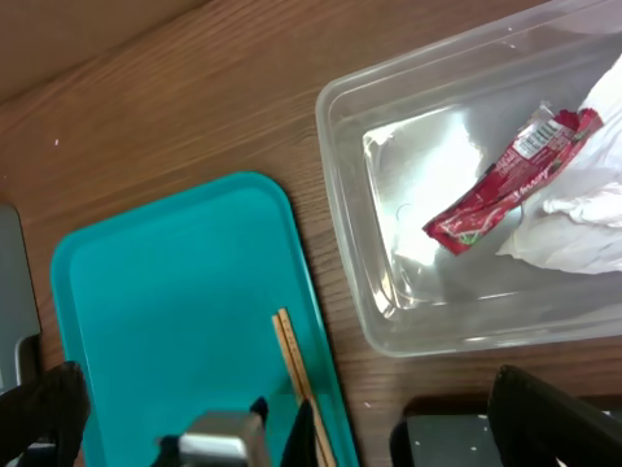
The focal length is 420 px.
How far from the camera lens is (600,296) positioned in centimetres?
32.2

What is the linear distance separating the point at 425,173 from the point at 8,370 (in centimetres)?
48.3

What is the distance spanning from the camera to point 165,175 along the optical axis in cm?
43.9

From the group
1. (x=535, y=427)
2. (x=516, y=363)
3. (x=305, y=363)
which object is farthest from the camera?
(x=305, y=363)

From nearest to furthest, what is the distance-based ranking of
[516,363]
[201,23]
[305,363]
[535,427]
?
1. [535,427]
2. [516,363]
3. [305,363]
4. [201,23]

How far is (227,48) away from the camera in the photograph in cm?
42.0

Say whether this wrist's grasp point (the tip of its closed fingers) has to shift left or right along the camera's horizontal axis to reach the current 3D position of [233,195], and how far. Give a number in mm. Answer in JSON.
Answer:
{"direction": "left", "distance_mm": 71}

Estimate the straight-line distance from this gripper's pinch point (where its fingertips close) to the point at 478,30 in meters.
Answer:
0.25

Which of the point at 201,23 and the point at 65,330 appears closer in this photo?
the point at 201,23

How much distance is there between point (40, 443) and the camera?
0.08m

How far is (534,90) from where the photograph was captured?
33.8 centimetres

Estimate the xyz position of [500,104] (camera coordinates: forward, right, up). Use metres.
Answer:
(0.345, 0.152, 0.104)

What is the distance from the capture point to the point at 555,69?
13.12 inches

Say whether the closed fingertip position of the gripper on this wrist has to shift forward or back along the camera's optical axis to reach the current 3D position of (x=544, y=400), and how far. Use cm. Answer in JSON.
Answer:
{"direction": "back", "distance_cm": 1.7}

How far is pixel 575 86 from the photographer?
1.081 feet

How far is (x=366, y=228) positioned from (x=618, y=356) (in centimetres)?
20.9

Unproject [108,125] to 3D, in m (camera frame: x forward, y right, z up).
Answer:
(0.463, -0.231, 0.123)

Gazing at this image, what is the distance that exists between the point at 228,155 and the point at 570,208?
29.4cm

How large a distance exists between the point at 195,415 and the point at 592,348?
358mm

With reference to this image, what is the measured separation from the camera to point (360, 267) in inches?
14.41

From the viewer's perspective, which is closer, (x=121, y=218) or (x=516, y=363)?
(x=516, y=363)

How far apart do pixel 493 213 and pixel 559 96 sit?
0.11 m

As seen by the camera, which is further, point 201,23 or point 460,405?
point 201,23

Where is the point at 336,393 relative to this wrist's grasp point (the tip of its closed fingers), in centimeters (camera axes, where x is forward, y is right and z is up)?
(27.6, 2.7, -10.6)

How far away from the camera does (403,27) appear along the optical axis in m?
0.37

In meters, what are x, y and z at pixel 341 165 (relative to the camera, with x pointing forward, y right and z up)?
(0.289, 0.020, 0.046)

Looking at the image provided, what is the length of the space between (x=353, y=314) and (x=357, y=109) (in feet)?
0.58
